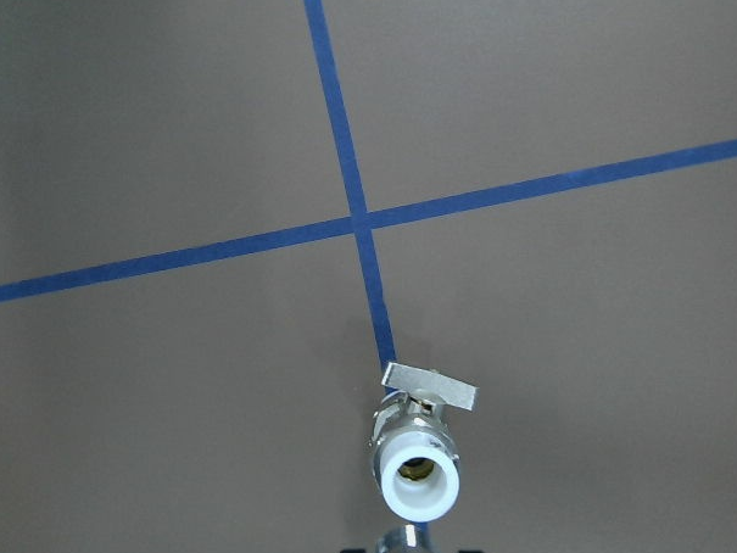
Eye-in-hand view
Operator: Using depth, how far is point x=60, y=392 from point x=15, y=490?
Robot: ~0.068 meters
Operator: Between point x=183, y=199 and point x=310, y=290, what's the distance?
Robot: About 0.090 meters apart.
Operator: How far off is point x=642, y=356 from whoever took this picture?
Robot: Estimated at 0.325 meters.
Operator: Range to point x=685, y=211?
Robot: Point x=685, y=211 sits about 0.319 meters away.
Operator: Where along the depth axis is point x=134, y=419, counting from the camera?
Robot: Close to 0.333 meters.
